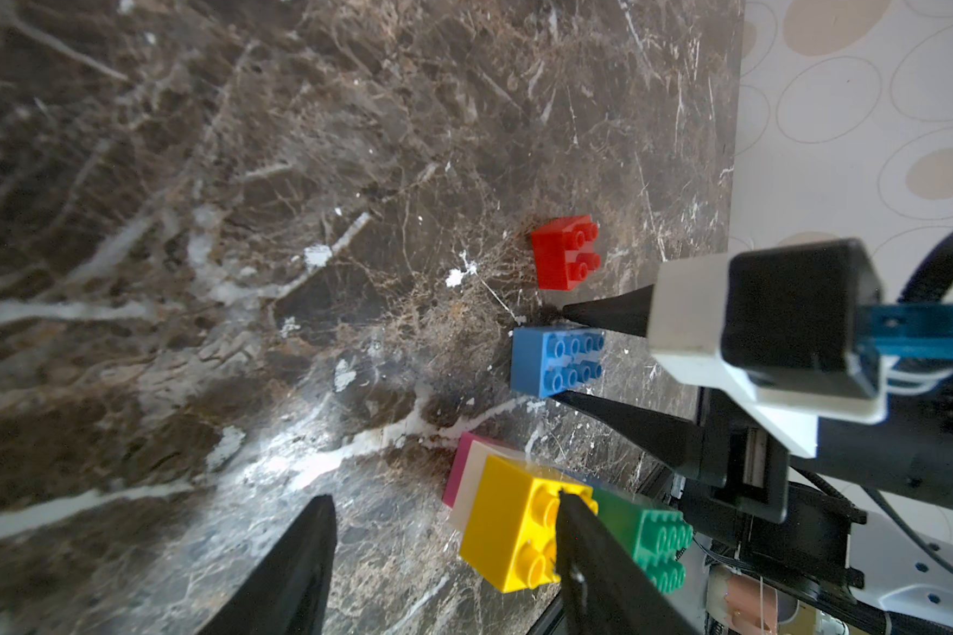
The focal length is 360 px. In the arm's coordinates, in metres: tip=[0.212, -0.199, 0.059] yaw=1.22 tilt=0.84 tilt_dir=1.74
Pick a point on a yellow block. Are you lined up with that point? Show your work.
Yellow block: at (508, 547)
Going straight down, the gripper lands at: (346, 450)
Offset right in the image: about 0.023 m
Offset up in the image: about -0.019 m
Image right, in the arm's axes = (cos(yaw), sin(yaw)) = (cos(1.22), sin(1.22)) = (0.344, 0.939)
Image up, in the arm's axes = (-sin(yaw), cos(yaw)) = (-0.939, 0.344)
Move = offset right * image right + offset up * image up = 0.023 * (0.344, 0.939) + (-0.019) * (-0.939, 0.344) = (0.026, 0.015) m
New position = tip + move = (0.212, -0.199) + (0.026, 0.015) = (0.238, -0.184) m
Length of the move = sqrt(0.026^2 + 0.015^2) = 0.030 m
Lined up (within 0.02 m)? 0.030 >= 0.02, so no
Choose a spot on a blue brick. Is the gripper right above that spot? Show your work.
Blue brick: at (555, 357)
Going straight down, the gripper lands at: (346, 450)
Offset right in the image: about 0.111 m
Offset up in the image: about 0.017 m
Image right, in the arm's axes = (cos(yaw), sin(yaw)) = (cos(1.22), sin(1.22)) = (0.344, 0.939)
Image up, in the arm's axes = (-sin(yaw), cos(yaw)) = (-0.939, 0.344)
Move = offset right * image right + offset up * image up = 0.111 * (0.344, 0.939) + 0.017 * (-0.939, 0.344) = (0.022, 0.110) m
New position = tip + move = (0.212, -0.199) + (0.022, 0.110) = (0.234, -0.089) m
Length of the move = sqrt(0.022^2 + 0.110^2) = 0.112 m
Lined up (within 0.02 m)? 0.112 >= 0.02, so no
